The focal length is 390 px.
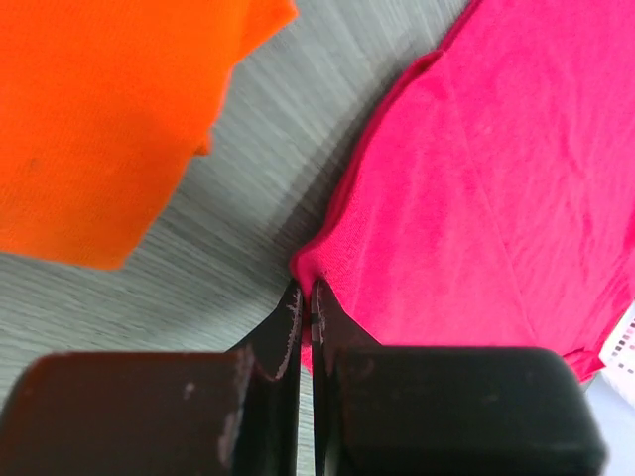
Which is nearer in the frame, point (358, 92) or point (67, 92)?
point (67, 92)

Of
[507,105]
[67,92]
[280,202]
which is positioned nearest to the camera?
[67,92]

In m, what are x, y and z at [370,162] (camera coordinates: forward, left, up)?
(0.149, -0.020, 0.030)

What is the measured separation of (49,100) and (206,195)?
0.06 metres

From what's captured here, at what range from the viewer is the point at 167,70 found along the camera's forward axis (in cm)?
6.8

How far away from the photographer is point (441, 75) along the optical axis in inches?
6.10

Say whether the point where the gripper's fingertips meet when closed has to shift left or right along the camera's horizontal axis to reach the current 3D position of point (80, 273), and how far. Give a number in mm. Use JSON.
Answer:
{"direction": "left", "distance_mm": 61}

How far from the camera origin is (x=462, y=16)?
0.502 feet

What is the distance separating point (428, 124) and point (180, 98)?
11.9cm

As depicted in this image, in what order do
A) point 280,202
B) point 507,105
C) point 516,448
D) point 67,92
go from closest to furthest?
1. point 516,448
2. point 67,92
3. point 280,202
4. point 507,105

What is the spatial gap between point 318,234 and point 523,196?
0.519ft

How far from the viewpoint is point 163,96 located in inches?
2.69

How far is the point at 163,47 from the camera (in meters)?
0.07

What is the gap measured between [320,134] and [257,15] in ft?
0.14

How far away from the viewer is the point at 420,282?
0.20 metres

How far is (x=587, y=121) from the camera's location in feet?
0.84

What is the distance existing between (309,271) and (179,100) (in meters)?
0.09

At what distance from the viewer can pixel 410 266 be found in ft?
0.63

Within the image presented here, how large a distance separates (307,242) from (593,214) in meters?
0.30

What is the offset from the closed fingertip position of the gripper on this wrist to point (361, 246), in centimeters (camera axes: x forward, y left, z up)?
(1.3, -2.1, 1.6)

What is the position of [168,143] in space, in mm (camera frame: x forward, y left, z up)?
(71, 27, 18)

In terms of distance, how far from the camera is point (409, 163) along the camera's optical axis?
16.4 cm

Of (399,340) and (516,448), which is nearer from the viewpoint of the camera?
(516,448)

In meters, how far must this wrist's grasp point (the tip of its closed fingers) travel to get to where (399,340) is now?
0.09

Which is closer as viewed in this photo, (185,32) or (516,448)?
(516,448)

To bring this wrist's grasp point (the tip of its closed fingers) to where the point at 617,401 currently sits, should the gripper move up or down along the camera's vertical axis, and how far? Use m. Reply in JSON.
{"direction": "down", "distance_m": 0.284}

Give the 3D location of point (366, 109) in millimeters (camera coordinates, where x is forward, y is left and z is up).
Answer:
(143, -18, 48)
